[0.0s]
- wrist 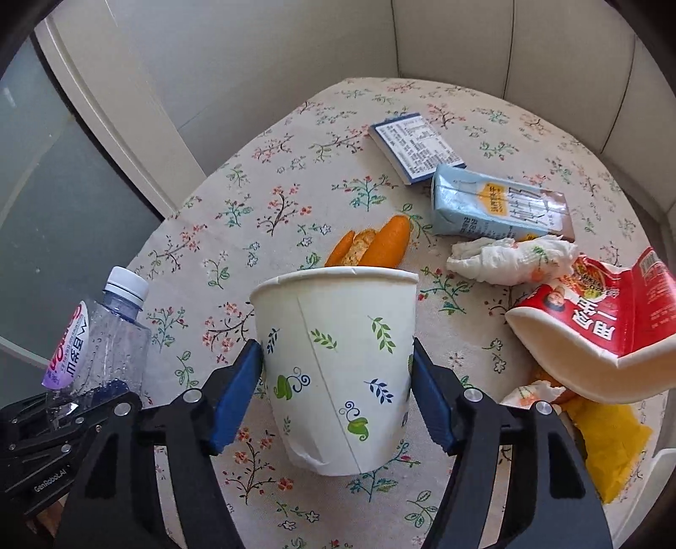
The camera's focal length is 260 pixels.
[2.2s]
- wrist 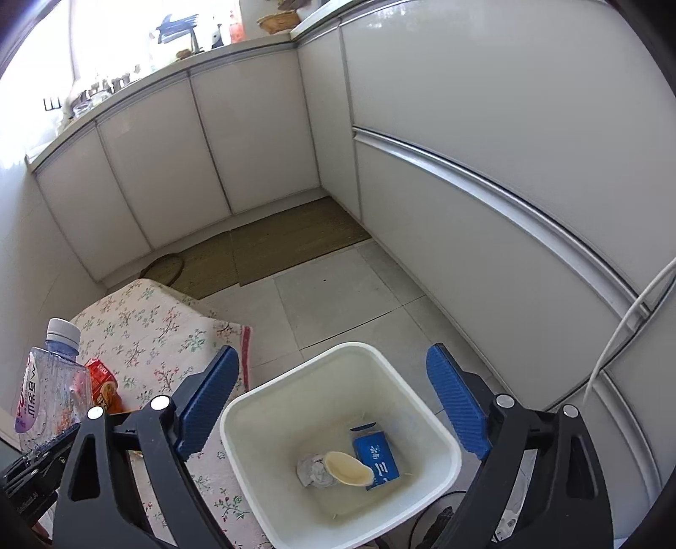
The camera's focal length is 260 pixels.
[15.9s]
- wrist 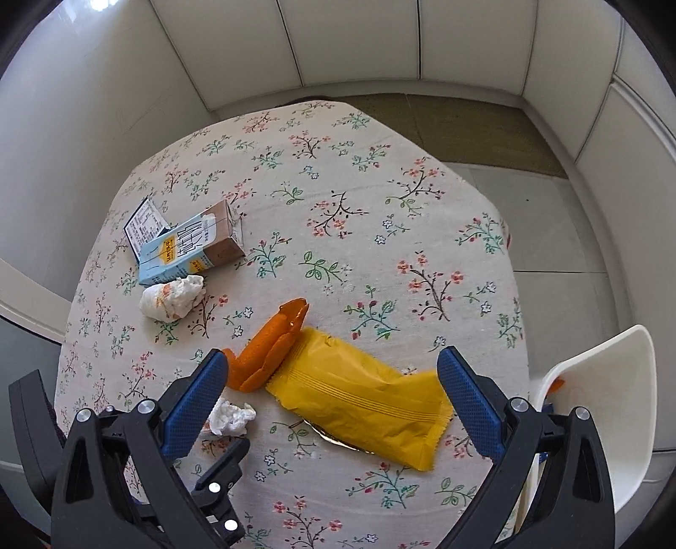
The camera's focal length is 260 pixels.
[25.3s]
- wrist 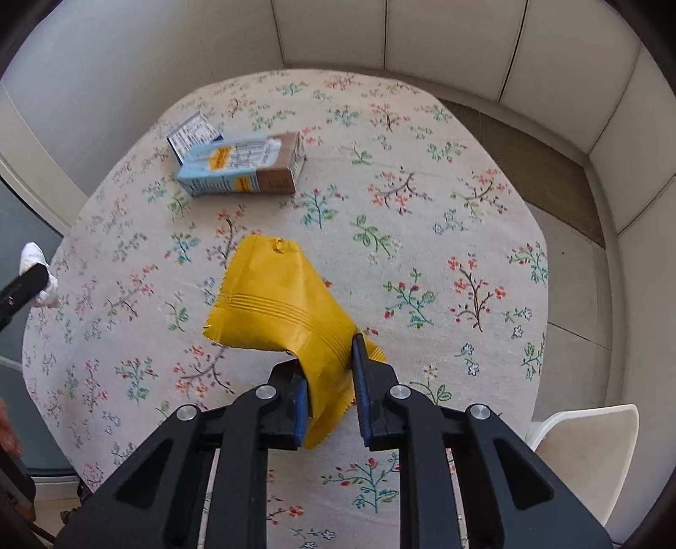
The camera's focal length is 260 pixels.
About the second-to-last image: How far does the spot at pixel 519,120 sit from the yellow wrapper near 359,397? approx 102.9 cm
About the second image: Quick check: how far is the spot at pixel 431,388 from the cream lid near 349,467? I'd say 26.1 cm.
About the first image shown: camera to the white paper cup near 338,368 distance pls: The camera is 8.7 cm from the white paper cup near 338,368.
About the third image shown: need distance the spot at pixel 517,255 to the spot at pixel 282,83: Best guess: 88.8 cm.
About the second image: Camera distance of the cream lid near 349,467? It's about 34.0 cm away.
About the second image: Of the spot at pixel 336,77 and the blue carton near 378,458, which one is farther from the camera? The spot at pixel 336,77 sits farther back.
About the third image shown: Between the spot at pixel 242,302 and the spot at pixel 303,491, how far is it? My estimate is 16.5 cm.
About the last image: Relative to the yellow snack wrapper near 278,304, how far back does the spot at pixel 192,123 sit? By about 15.4 cm.
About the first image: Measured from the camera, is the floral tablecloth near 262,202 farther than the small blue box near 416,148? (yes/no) Yes
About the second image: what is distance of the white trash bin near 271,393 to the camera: Around 30.0 cm.
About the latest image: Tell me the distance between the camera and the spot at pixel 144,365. Roughly 16.7 cm.
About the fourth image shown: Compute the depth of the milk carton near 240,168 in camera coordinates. The milk carton near 240,168 sits about 19.9 cm away.
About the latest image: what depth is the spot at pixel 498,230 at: The spot at pixel 498,230 sits about 19.4 cm away.
